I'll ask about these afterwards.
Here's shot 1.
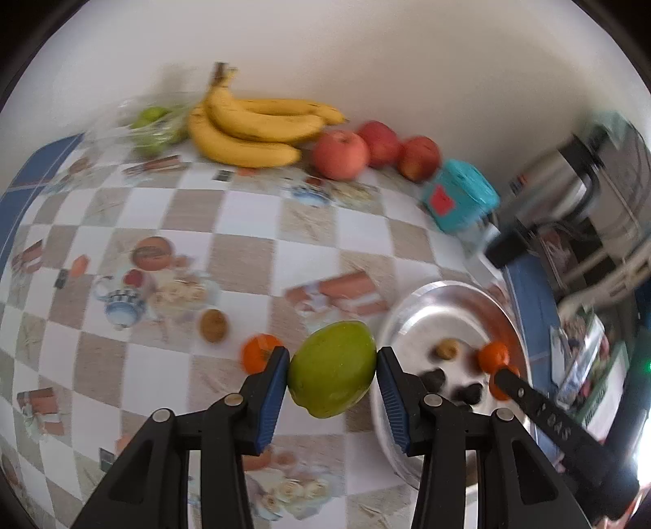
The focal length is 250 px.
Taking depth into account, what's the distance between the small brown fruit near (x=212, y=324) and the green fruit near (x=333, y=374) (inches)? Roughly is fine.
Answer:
5
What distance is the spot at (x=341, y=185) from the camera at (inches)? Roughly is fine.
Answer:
12
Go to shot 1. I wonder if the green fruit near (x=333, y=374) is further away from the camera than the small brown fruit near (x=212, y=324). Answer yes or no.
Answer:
No.
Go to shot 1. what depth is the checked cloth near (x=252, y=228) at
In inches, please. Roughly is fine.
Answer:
10
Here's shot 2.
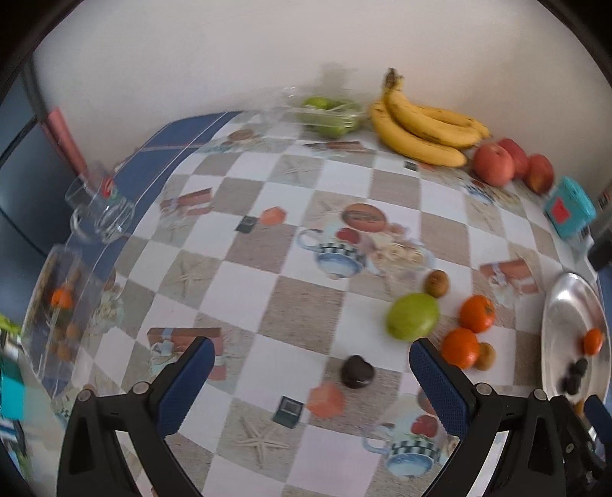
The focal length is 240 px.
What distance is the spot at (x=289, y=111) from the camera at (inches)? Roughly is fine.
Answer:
12
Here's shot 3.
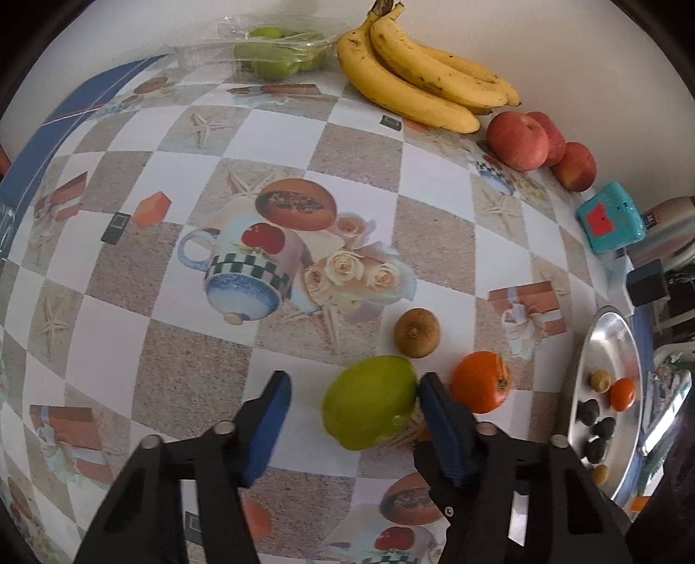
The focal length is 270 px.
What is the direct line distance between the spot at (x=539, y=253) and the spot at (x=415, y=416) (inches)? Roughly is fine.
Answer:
7
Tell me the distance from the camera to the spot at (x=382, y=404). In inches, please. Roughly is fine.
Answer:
4
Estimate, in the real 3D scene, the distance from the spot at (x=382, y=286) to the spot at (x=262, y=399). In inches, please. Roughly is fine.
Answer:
4
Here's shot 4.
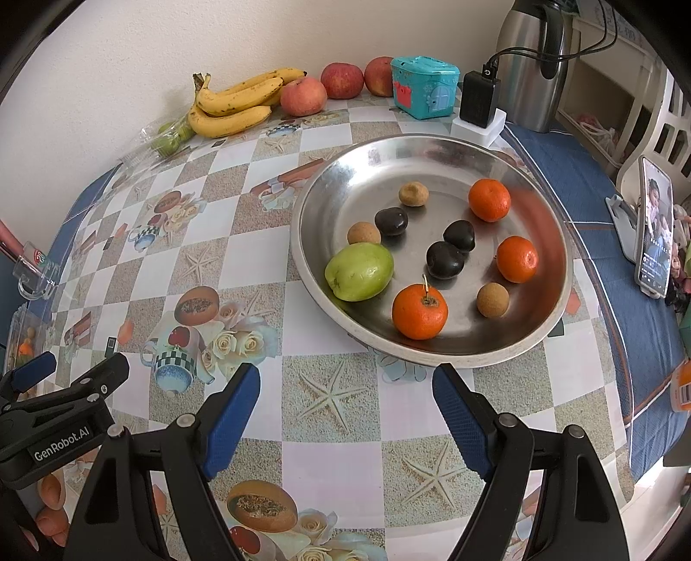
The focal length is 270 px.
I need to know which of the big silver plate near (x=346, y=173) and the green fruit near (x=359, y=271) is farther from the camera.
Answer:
big silver plate
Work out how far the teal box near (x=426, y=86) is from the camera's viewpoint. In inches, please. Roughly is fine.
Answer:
10
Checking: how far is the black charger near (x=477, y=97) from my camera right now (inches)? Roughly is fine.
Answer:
8
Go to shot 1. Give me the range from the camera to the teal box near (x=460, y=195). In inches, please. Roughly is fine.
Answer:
11
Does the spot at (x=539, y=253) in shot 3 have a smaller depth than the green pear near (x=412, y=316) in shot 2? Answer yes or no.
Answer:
No.
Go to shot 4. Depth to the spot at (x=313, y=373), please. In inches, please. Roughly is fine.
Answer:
7
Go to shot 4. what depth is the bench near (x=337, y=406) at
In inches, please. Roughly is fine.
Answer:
6
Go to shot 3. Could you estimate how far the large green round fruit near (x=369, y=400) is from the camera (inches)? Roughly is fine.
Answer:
4
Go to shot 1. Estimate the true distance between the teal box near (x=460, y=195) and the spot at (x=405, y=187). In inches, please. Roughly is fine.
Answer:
4
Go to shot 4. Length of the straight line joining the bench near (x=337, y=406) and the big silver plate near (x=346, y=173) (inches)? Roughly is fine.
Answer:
8
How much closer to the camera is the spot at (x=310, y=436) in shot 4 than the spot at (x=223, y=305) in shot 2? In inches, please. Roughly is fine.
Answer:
2
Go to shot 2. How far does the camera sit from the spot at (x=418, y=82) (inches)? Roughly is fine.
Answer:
11
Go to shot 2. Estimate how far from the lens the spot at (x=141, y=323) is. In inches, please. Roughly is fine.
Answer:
8
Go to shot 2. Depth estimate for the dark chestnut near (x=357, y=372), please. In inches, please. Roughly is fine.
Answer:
6
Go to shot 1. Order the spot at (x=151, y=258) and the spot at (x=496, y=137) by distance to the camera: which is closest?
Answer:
spot at (x=151, y=258)
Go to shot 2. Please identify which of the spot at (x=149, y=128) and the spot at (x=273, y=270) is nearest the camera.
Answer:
spot at (x=273, y=270)
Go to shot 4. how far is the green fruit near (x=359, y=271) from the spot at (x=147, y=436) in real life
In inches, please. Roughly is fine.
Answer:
6
